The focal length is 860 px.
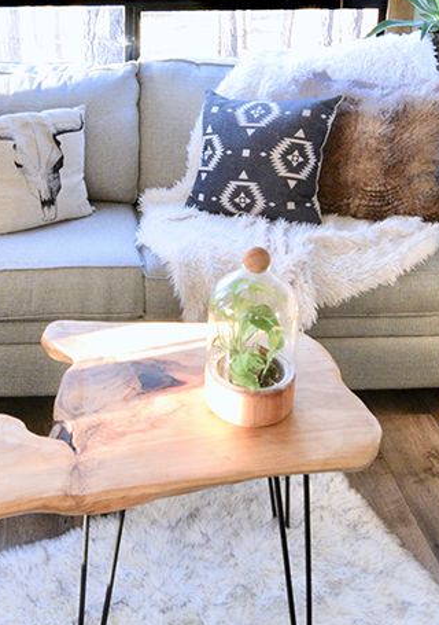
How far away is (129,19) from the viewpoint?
10.3 ft

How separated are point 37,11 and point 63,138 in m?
0.81

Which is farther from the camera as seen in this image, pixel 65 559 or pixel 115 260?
pixel 115 260

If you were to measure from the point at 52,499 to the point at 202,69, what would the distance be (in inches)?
72.4

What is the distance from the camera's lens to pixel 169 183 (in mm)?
2823

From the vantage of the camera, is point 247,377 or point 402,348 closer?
point 247,377

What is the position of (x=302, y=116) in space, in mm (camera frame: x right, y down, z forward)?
(241, -578, 2511)

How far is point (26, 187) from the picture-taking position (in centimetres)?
249

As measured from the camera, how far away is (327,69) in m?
2.68

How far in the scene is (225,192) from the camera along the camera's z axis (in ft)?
8.40

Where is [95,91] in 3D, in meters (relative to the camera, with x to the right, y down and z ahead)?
(-0.41, -0.72, 2.73)

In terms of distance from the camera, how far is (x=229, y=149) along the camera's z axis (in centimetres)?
256

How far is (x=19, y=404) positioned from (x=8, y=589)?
0.80m

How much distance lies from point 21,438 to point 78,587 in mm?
503

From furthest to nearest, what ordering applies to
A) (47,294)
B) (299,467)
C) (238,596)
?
1. (47,294)
2. (238,596)
3. (299,467)

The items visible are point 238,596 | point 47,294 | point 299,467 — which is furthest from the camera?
point 47,294

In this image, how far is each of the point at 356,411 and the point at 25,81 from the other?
5.38 feet

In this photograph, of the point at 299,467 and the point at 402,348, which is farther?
the point at 402,348

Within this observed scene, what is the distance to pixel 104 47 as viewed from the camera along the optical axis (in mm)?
3179

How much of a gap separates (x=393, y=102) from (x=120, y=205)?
913 mm

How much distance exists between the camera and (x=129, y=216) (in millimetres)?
2685

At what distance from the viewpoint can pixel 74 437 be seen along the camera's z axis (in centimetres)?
156

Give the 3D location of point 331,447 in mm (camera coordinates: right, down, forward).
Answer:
(190, 230, 1558)
